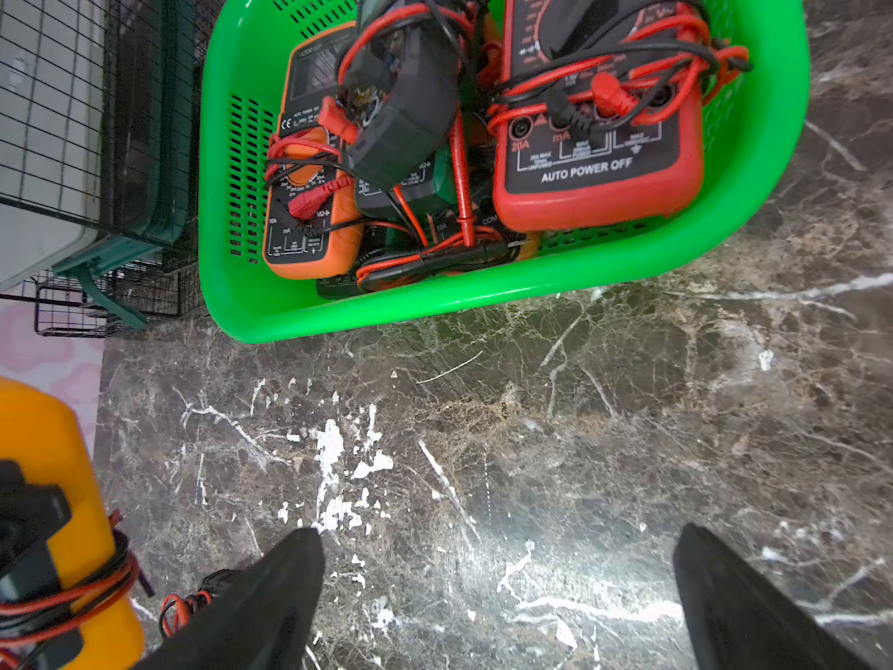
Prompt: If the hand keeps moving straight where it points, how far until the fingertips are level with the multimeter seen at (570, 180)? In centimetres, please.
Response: 10.4 cm in the pointing direction.

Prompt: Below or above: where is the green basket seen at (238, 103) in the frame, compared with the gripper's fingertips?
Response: In the frame, the green basket seen at (238, 103) is above the gripper's fingertips.

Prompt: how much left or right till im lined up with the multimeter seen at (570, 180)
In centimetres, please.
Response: 2.9 cm right to line up with the multimeter seen at (570, 180).

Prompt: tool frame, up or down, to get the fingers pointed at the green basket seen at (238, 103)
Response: For pointing at the green basket seen at (238, 103), the required vertical shift in the tool frame is up.

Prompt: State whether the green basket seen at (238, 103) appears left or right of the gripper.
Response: I'd say left.

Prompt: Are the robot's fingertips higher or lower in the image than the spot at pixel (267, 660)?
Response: In the image, the robot's fingertips appear higher than the spot at pixel (267, 660).

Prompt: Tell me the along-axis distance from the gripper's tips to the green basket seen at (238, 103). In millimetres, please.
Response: 294 mm in the pointing direction.

